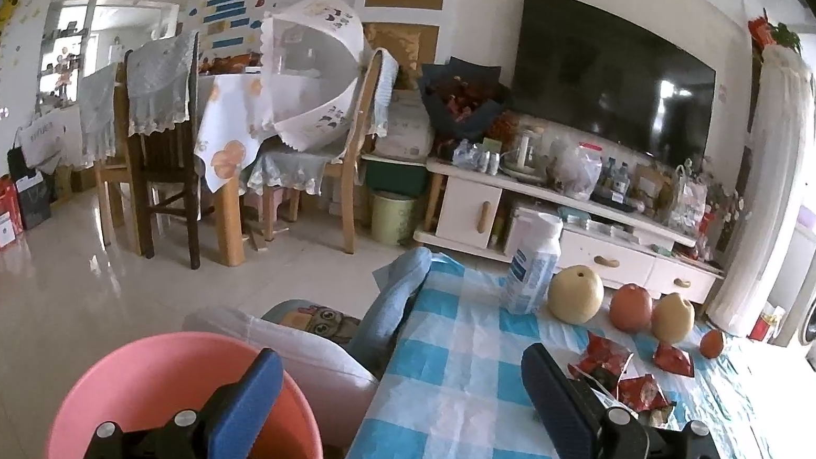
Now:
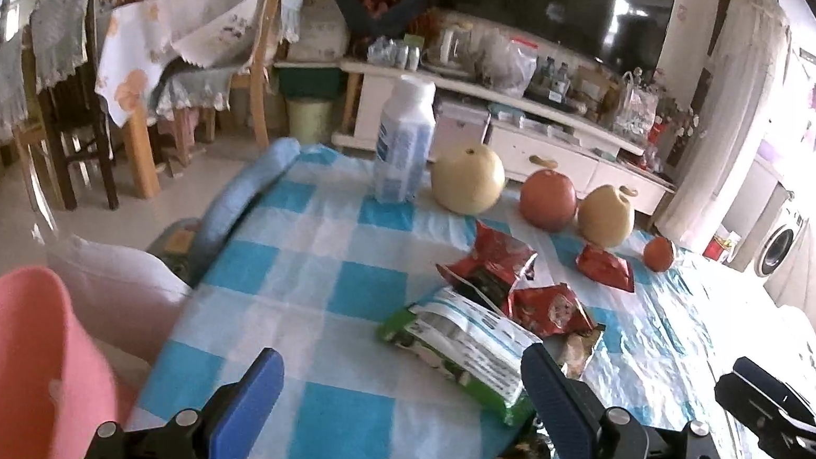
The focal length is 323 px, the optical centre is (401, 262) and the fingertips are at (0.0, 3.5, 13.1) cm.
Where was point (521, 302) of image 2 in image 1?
[622, 389]
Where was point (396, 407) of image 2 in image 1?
out of view
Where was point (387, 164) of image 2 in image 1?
[522, 284]
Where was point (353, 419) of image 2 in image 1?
out of view
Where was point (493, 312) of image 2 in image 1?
[608, 397]
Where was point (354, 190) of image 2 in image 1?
[490, 302]
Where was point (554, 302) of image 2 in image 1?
[644, 388]
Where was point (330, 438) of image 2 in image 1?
out of view
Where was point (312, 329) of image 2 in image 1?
[490, 412]
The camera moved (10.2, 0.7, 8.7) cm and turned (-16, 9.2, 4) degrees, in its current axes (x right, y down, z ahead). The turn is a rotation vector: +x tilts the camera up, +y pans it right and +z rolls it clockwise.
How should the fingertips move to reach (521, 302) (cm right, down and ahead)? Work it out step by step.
Same point in image 1: (622, 389)
Lens distortion: too large to triangulate
Estimated depth ≈ 24.7 cm
Right of the camera ≈ 9.8 cm
Down from the camera ≈ 3.3 cm
Offset = (right, down, depth) - fingertips = (9.8, 3.3, 24.7) - (0.0, 3.5, 13.1) = (9.8, -0.2, 11.6) cm
Between the fingers? no
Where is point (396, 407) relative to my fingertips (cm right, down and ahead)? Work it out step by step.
Same point in image 1: out of view, so can't triangulate
Estimated depth ≈ 18.0 cm
Right of the camera ≈ -0.3 cm
Down from the camera ≈ 8.8 cm
Offset = (right, down, depth) - fingertips = (-0.3, 8.8, 18.0) - (0.0, 3.5, 13.1) = (-0.3, 5.3, 4.9) cm
Between the fingers? no
